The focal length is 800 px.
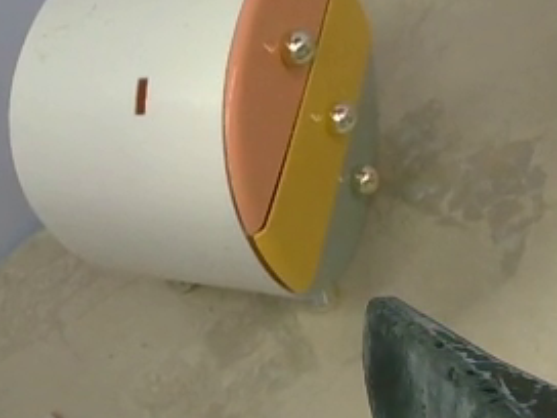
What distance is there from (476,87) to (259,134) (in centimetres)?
29.1

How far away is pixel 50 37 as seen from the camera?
0.51 metres

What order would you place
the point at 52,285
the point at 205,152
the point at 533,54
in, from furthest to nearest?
the point at 52,285, the point at 533,54, the point at 205,152

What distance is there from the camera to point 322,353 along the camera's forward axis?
0.61 metres

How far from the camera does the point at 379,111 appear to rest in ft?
2.31

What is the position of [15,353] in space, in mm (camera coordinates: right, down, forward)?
(-239, 132, 705)

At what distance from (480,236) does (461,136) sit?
9.3 centimetres

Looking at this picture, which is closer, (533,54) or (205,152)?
(205,152)

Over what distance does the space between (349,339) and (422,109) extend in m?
0.21

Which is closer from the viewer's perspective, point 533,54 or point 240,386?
point 240,386

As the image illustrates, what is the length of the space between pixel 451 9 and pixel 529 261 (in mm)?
258

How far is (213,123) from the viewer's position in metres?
0.44

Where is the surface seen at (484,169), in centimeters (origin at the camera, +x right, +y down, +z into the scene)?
(15.7, -3.2, 64.4)

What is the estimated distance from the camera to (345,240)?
1.952 ft

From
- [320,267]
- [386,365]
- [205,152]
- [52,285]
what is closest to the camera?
[386,365]

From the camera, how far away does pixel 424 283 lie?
0.61m

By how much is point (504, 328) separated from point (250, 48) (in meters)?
0.28

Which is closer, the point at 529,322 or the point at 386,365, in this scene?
the point at 386,365

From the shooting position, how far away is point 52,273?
2.414 feet

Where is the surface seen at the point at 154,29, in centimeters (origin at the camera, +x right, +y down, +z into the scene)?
(-7.5, -10.8, 47.3)

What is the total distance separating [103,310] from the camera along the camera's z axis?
696 millimetres

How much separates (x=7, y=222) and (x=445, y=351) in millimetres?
702

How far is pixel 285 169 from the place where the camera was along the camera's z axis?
0.49 metres
